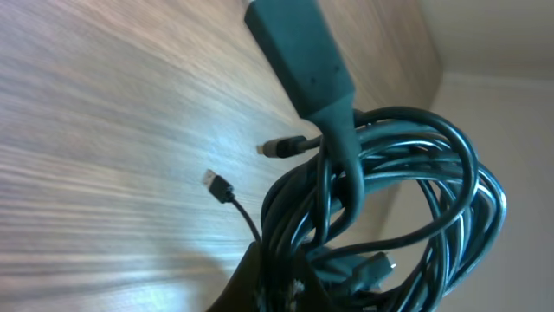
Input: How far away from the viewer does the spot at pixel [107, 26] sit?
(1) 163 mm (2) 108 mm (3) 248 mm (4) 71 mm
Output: 3
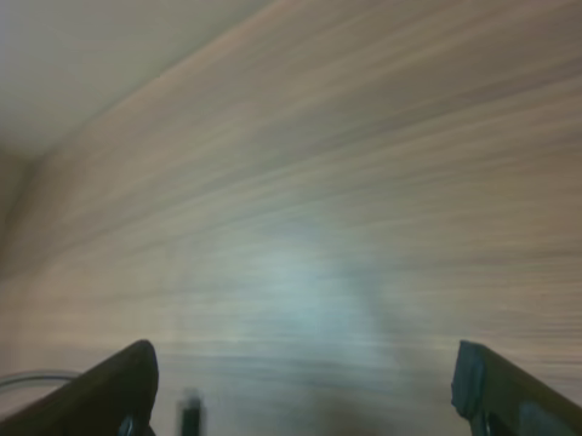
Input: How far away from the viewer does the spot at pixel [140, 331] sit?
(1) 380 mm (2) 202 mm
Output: 1
